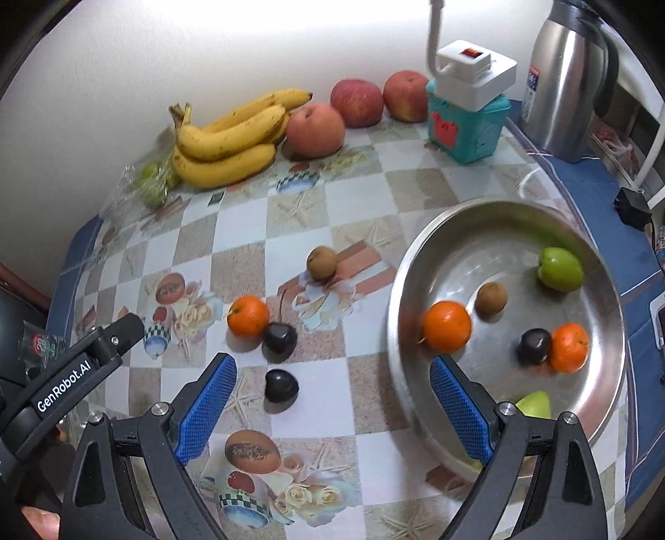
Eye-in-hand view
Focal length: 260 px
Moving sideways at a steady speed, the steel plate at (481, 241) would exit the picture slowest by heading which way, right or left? left
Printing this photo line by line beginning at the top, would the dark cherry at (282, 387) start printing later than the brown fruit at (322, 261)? yes
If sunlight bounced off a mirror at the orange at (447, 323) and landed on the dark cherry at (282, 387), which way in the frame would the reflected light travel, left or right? left
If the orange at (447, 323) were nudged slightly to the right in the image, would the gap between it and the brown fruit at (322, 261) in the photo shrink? no
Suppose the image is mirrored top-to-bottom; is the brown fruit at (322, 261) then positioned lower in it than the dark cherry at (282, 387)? yes
